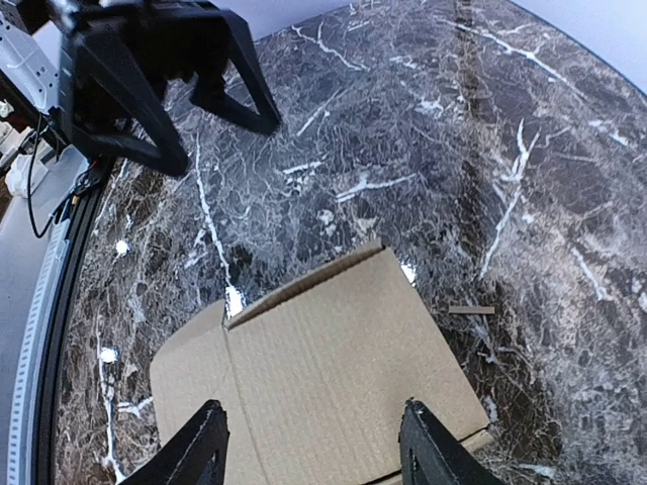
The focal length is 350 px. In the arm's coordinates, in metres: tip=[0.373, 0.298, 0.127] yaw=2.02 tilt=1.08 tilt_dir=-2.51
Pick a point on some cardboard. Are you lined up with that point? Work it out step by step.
Cardboard: pixel (313, 371)
Going straight down, the gripper lands at: (355, 428)
Error right in the image ≈ -0.019 m
Error up in the image ≈ 0.029 m
Image right, in the arm's axes = (cos(yaw), sin(yaw)) = (cos(2.02), sin(2.02)) = (-0.434, 0.901)
Image up, in the arm's axes = (-sin(yaw), cos(yaw)) = (-0.901, -0.434)
Move = error right · image right + error up · image up = -0.019 · (-0.434, 0.901) + 0.029 · (-0.901, -0.434) = (-0.018, -0.030) m
Target = tip + move = (0.373, 0.298) + (-0.018, -0.030) = (0.355, 0.268) m
Distance to move = √((-0.018)² + (-0.030)²) = 0.035 m
Lined up (within 0.02 m)? 0.035 ≥ 0.02, so no
